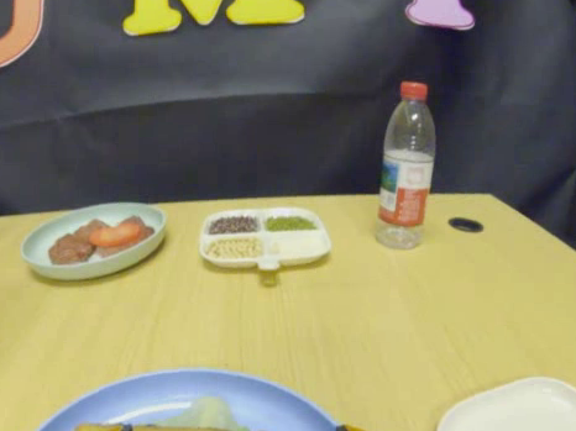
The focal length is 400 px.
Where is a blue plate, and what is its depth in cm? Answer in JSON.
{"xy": [152, 397], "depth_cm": 26.2}
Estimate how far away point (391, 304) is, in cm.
38.4
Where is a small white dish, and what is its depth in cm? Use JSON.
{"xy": [97, 267], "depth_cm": 42.7}
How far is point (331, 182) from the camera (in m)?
0.796
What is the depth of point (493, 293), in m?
0.388
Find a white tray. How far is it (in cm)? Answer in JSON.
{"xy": [289, 248], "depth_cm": 47.4}
